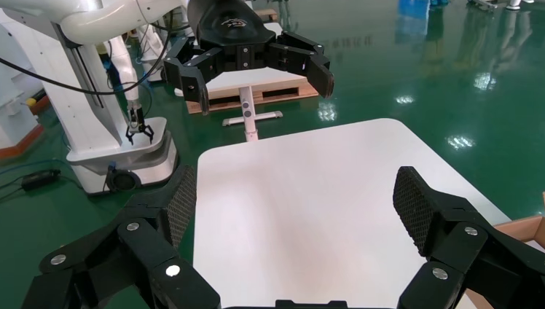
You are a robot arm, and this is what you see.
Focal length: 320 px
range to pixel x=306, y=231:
59 centimeters
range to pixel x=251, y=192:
69 centimeters
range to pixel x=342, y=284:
50 centimeters
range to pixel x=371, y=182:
70 centimeters
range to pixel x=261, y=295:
49 centimeters
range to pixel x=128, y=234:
10 centimeters
